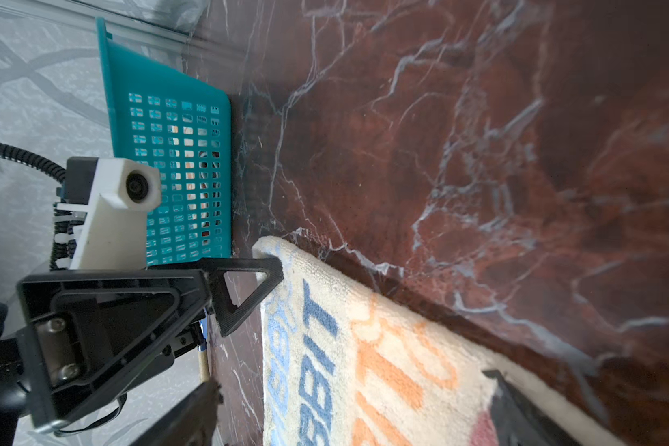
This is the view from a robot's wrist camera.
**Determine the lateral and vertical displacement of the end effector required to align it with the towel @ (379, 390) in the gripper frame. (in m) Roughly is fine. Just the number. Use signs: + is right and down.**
(0.02, 0.04)

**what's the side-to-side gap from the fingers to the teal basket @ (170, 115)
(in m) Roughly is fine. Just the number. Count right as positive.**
-0.17

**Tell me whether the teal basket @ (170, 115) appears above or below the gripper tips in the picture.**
above

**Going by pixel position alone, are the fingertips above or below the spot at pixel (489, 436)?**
above

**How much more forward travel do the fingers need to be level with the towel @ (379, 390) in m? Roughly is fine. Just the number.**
0.03

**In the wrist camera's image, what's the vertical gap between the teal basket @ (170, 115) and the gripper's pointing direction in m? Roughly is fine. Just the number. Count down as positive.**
-0.07

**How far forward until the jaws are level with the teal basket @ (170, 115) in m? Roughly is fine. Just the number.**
0.23

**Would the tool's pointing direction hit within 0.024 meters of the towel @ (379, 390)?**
no

